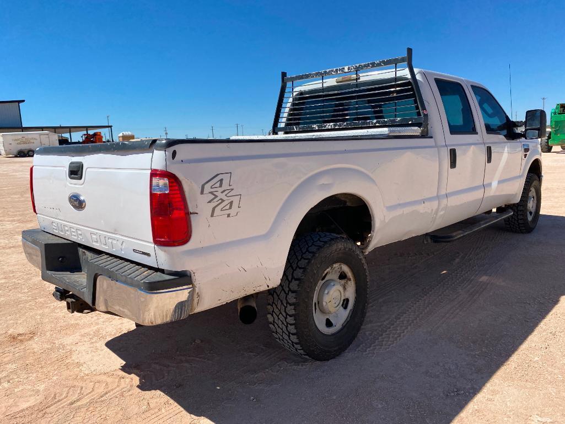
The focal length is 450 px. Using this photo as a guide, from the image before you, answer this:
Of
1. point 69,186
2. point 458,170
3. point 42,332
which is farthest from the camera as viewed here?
point 458,170

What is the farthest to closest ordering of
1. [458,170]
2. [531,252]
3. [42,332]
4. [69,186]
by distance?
[531,252], [458,170], [42,332], [69,186]

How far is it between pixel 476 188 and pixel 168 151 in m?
3.61

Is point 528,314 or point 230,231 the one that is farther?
point 528,314

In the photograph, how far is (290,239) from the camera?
2.73 metres

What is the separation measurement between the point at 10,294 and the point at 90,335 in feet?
4.70

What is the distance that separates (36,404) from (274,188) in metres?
1.93

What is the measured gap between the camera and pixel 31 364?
3113mm

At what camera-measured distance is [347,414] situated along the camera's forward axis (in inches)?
98.8

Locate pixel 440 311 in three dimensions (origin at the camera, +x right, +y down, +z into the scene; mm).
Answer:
(1351, 850, 3822)

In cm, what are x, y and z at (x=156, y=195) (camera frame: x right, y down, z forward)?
(-63, -8, 222)

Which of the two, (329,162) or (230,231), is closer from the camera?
(230,231)

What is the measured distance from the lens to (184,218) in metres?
2.23

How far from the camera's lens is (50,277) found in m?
2.89

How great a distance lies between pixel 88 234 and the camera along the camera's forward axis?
2.77 m

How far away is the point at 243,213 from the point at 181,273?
0.47 m

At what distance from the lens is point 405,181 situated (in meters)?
3.62

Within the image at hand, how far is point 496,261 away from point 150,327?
12.7ft

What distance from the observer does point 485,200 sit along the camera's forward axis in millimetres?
5008

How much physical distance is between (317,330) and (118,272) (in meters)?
1.32

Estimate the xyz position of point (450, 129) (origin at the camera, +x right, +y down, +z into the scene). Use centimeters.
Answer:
(162, -80, 430)

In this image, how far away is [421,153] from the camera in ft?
12.4

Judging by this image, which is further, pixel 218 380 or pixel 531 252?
pixel 531 252
